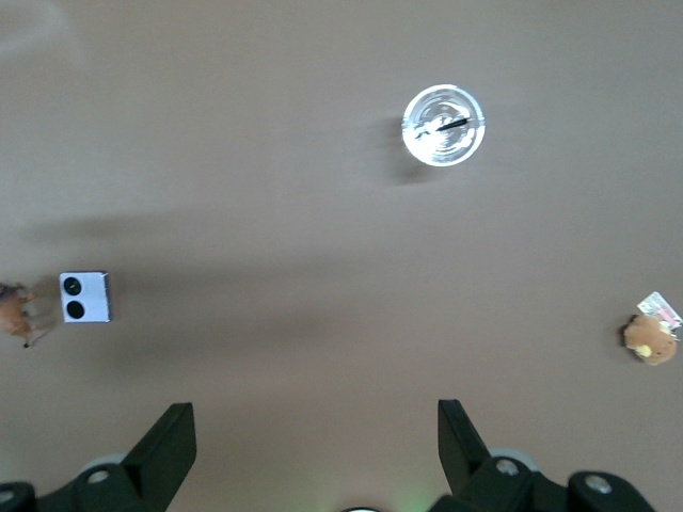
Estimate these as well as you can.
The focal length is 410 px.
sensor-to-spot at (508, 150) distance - 63.8 centimetres
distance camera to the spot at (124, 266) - 68.6 centimetres
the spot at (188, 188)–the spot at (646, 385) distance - 82.6 centimetres
